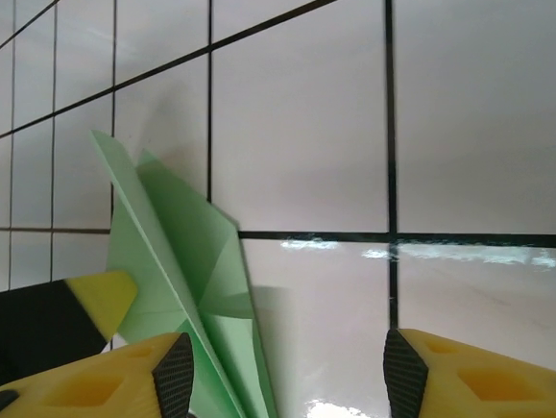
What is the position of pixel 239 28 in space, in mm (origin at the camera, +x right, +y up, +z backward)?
(-19, 91, -192)

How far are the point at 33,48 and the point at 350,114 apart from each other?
1.164ft

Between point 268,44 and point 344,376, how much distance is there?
0.151m

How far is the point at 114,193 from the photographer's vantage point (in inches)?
10.29

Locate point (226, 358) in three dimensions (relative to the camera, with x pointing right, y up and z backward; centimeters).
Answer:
(-2.5, -7.3, -18.3)

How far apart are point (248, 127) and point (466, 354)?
141 millimetres

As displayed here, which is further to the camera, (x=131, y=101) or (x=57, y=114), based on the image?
(x=57, y=114)

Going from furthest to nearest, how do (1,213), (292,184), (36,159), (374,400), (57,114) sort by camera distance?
(1,213) → (36,159) → (57,114) → (292,184) → (374,400)

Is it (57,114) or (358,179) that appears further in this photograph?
(57,114)

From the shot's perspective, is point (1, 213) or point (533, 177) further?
point (1, 213)

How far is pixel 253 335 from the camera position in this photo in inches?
6.94

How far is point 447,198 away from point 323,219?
0.050 metres

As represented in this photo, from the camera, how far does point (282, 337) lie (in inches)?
6.71

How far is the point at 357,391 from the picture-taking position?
0.147 metres

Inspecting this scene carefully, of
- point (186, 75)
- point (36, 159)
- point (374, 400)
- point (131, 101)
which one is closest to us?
point (374, 400)

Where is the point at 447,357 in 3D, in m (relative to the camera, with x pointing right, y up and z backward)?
(0.033, -0.029, -0.073)

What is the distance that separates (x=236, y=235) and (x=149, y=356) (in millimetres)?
113

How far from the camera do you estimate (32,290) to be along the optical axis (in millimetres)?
166

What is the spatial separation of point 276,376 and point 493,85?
14.5 centimetres

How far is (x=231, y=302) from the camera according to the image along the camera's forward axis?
187 mm

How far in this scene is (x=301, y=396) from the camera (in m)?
0.163

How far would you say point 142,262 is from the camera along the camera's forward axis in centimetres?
21.0

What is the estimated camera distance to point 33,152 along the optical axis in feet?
1.157
